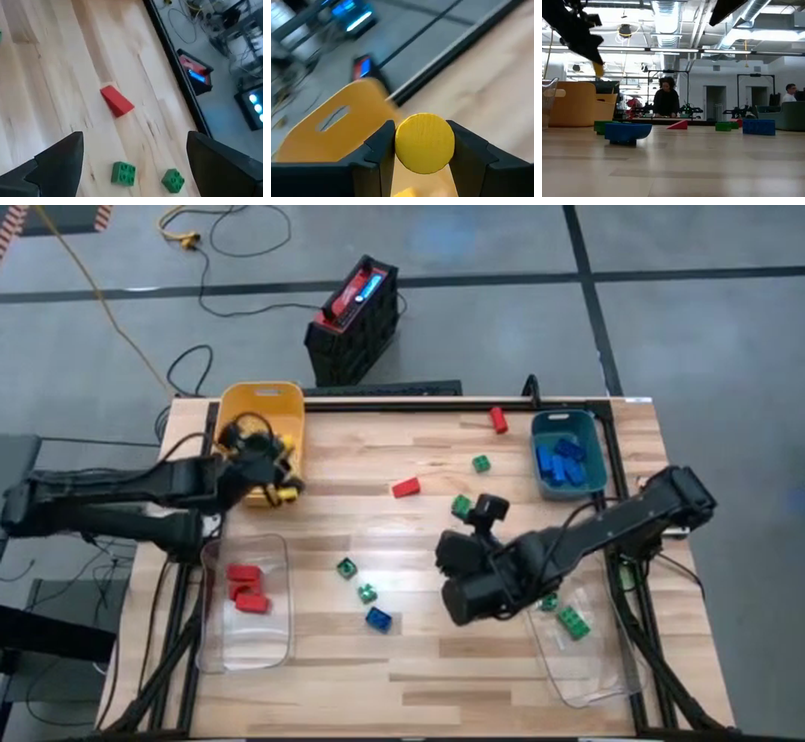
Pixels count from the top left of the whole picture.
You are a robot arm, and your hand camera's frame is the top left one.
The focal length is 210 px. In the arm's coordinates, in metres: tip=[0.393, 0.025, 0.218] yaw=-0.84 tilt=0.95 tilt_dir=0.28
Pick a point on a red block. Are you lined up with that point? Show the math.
Red block: pixel (117, 100)
Where the gripper would land if lowered vertically: (32, 183)
Error right in the image ≈ 0.121 m
Error up in the image ≈ 0.149 m
Image right, in the arm's axes = (cos(yaw), sin(yaw)) = (cos(-0.84), sin(-0.84)) = (0.667, -0.745)
Image up, in the arm's axes = (-sin(yaw), cos(yaw)) = (0.745, 0.667)
Move = error right × image right + error up × image up = 0.121 × (0.667, -0.745) + 0.149 × (0.745, 0.667) = (0.192, 0.009) m
Goal = tip + move = (0.393, 0.025) + (0.192, 0.009) = (0.585, 0.034) m
Distance to move = √(0.192² + 0.009²) = 0.192 m
Lined up (within 0.02 m)? 0.192 ≥ 0.02, so no
